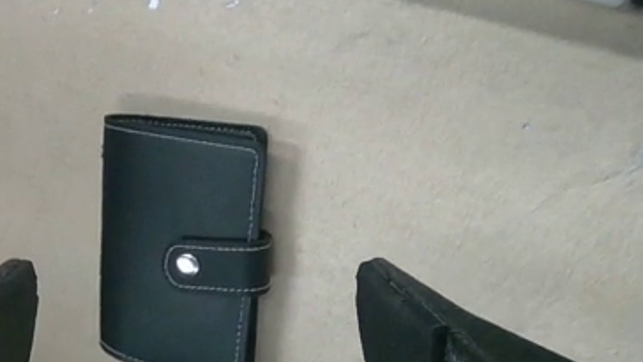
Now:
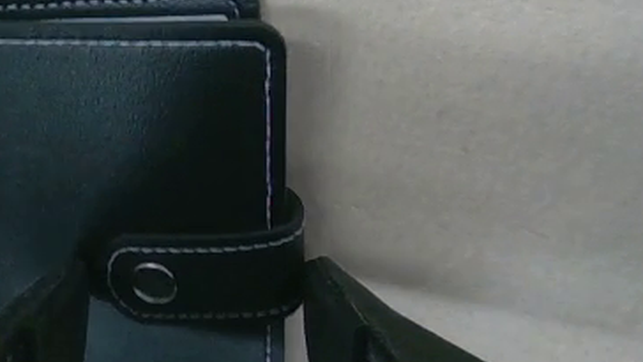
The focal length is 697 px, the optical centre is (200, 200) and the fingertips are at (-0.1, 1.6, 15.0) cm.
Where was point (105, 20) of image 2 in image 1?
[191, 131]
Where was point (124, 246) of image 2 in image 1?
[177, 243]
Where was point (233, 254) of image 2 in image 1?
[229, 252]
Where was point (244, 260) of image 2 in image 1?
[234, 257]
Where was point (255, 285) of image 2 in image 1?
[239, 272]
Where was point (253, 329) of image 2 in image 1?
[234, 300]
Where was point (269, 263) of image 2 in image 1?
[247, 261]
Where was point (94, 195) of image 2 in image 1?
[170, 215]
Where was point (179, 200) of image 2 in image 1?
[205, 222]
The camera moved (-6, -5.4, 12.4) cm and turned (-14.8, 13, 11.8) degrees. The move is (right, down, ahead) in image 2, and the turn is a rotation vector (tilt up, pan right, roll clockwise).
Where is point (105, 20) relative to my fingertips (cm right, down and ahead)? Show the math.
Match in image 1: (191, 131)
Lens distortion: small
Without the rotation = (191, 131) rotated by (14.8, -13, -11.8) degrees = (-11, -44)
Shift in x = -11 - 105 = -116 px
Pixels from centre = -11 - 200 = -211 px
Depth = (focal length × move right - pixels from centre × move ahead) / shift = (697 × (-6) - (-211) × 12.4) / (-116) = (-4182 - (-2616.4)) / (-116) = -1565.6 / (-116) = 13.5 cm
Right of the camera = (x - centre x) × depth / focal length = (105 - 200) × 13.5 / 697 = -1.8 cm
Down from the camera = (y - centre y) × depth / focal length = (20 - 200) × 13.5 / 697 = -3.5 cm
From the fingertips = (right, down, depth) - fingertips = (-1.8, -3.5, 13.5) - (-0.1, 1.6, 15.0) = (-1.7, -5.1, -1.5) cm
Between the fingers? no
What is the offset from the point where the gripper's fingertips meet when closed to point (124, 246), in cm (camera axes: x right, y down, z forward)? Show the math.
Match in image 1: (177, 243)
Lens distortion: small
Without the rotation = (177, 243) rotated by (14.8, -13, -11.8) degrees = (4, 81)
Shift in y = 81 - 246 = -165 px
Pixels from centre = 81 - 200 = -119 px
Depth = (focal length × move down - pixels from centre × move ahead) / shift = (697 × (-5.4) - (-119) × 12.4) / (-165) = (-3763.8 - (-1475.6)) / (-165) = -2288.2 / (-165) = 13.9 cm
Right of the camera = (x - centre x) × depth / focal length = (124 - 200) × 13.9 / 697 = -1.5 cm
Down from the camera = (y - centre y) × depth / focal length = (246 - 200) × 13.9 / 697 = 0.9 cm
From the fingertips = (right, down, depth) - fingertips = (-1.5, 0.9, 13.9) - (-0.1, 1.6, 15.0) = (-1.4, -0.7, -1.1) cm
Between the fingers? maybe
